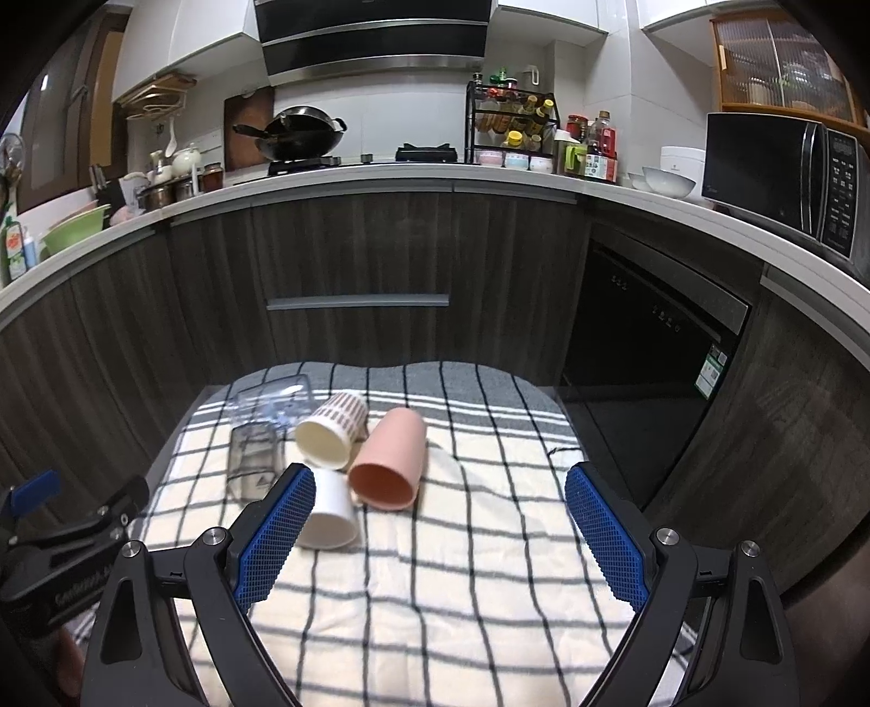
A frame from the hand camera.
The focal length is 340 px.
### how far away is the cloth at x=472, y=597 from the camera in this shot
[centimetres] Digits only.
26.5

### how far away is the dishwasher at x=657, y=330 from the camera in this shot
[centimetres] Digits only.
58.8

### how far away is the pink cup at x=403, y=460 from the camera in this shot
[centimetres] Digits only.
33.0

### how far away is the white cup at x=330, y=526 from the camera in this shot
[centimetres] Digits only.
28.0

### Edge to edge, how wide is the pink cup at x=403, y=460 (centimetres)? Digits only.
6.9

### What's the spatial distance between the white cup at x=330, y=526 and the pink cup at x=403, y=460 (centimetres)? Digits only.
9.9

